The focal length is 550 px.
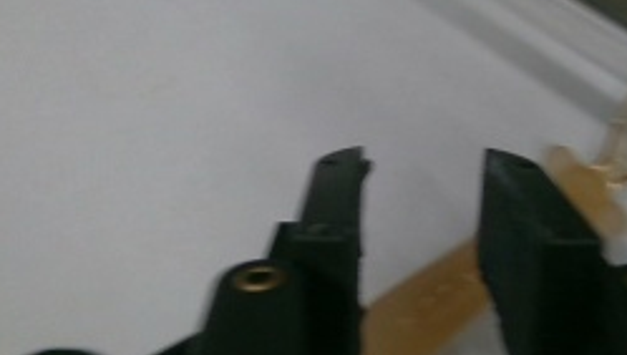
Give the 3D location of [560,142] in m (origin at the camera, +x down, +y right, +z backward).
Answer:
(-0.010, 0.068, -0.144)

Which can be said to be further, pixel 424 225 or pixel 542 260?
pixel 424 225

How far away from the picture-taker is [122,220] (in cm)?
15.8

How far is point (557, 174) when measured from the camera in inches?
5.50

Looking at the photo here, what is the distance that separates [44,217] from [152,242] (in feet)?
0.11

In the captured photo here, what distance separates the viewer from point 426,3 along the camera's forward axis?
0.547 ft

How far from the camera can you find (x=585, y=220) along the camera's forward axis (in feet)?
0.24

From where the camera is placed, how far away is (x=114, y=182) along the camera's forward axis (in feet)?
0.54

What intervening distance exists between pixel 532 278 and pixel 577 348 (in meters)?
0.01

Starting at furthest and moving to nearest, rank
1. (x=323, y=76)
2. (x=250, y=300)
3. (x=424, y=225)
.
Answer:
(x=323, y=76) > (x=424, y=225) > (x=250, y=300)

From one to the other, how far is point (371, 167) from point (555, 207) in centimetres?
7.8

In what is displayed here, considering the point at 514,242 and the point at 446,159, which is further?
the point at 446,159

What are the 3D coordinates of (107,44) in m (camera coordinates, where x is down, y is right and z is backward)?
(-0.043, -0.066, -0.181)

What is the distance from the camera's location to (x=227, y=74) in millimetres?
170

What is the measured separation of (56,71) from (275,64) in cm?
7.1

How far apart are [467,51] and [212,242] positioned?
0.09 m

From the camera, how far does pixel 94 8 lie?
0.615ft

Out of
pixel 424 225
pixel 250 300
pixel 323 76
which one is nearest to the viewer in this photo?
pixel 250 300

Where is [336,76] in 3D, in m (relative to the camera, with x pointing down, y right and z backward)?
(-0.030, 0.007, -0.163)

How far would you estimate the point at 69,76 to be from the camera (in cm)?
17.9

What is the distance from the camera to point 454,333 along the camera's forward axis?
0.12 metres

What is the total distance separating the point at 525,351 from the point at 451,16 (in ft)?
0.39

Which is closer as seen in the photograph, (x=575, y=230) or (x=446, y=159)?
(x=575, y=230)
